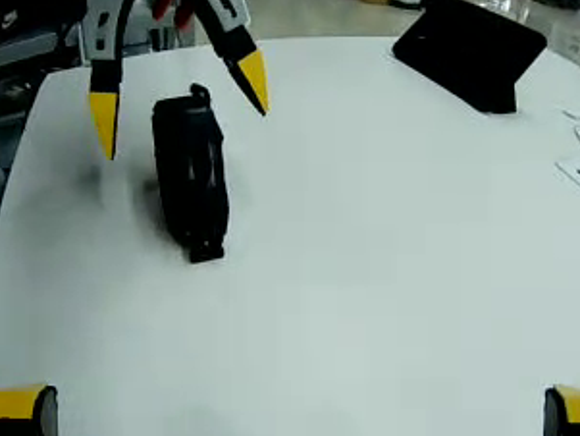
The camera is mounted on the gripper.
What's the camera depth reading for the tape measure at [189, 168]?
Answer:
253 millimeters
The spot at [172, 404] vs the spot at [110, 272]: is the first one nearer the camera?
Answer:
yes
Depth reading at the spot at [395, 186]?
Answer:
356 millimeters
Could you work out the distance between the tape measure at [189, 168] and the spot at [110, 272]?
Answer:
91 millimeters
